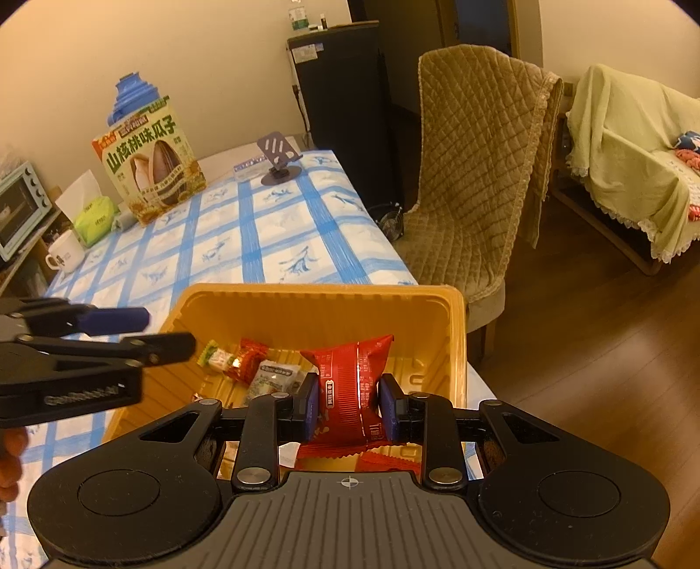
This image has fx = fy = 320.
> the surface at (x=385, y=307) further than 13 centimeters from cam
Yes
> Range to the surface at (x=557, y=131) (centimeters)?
143.7 centimeters
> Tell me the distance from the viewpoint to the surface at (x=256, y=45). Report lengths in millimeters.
943 millimeters
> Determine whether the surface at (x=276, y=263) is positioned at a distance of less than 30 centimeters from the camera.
No
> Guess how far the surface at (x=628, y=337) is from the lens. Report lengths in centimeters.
98.8 centimeters
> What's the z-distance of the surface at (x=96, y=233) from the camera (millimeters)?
666 millimeters
